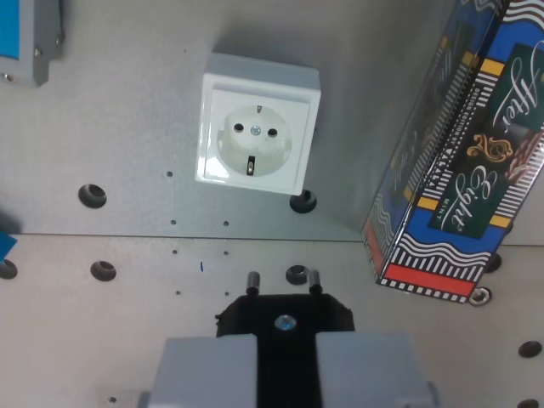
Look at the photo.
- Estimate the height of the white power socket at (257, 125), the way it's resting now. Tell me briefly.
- As it sits, the white power socket at (257, 125) is 5.1 cm tall.
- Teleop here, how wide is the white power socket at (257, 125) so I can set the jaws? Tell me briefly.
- To fit around the white power socket at (257, 125), the fingers should spread 5.8 cm.
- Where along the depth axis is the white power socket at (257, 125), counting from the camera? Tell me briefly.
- From the lens, the white power socket at (257, 125) is about 28.5 cm away.
